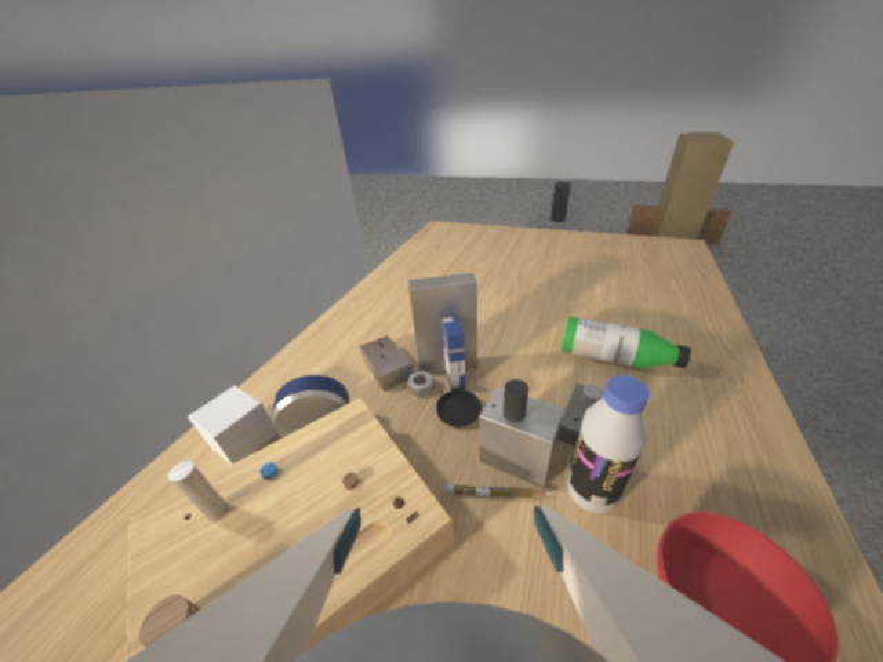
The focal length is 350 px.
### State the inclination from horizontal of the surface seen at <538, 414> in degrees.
0

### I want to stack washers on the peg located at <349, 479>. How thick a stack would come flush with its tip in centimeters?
0.6

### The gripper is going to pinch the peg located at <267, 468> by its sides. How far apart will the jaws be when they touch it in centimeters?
1.4

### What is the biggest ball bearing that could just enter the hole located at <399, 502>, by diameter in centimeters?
1.1

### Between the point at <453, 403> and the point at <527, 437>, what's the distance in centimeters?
14.5

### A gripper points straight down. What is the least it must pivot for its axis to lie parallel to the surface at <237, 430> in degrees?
1

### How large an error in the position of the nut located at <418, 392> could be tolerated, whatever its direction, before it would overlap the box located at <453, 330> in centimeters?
2.1

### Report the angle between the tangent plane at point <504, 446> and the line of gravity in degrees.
0

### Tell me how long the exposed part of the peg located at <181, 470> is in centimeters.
6.2

